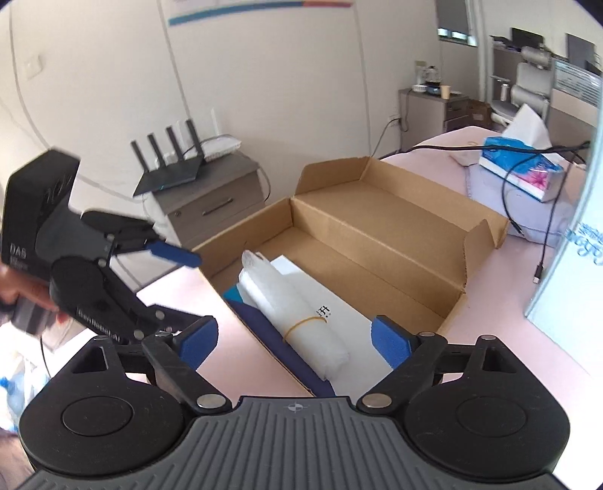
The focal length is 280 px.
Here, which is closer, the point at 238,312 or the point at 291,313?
the point at 291,313

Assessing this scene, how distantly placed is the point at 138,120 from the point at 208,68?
40.5cm

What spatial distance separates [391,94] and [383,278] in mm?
2053

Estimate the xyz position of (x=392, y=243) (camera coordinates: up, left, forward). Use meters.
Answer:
(0.009, -0.110, 0.296)

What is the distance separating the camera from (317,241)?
389 mm

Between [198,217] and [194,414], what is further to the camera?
[198,217]

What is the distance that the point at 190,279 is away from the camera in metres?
0.370

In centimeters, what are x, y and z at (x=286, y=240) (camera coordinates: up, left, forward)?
(1.6, 0.9, 40.0)

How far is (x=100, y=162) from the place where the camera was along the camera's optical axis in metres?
0.995

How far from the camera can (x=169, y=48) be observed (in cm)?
91.9

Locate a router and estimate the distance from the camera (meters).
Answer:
[177, 173], 0.985 meters

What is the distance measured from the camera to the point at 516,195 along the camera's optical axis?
33.1cm

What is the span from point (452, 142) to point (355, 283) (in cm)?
54.5

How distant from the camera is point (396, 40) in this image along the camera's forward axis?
1.584m

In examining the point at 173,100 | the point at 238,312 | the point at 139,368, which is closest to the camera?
the point at 139,368

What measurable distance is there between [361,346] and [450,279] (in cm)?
10.8

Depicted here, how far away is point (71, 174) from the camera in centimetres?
15.4

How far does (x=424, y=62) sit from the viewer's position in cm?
183.9
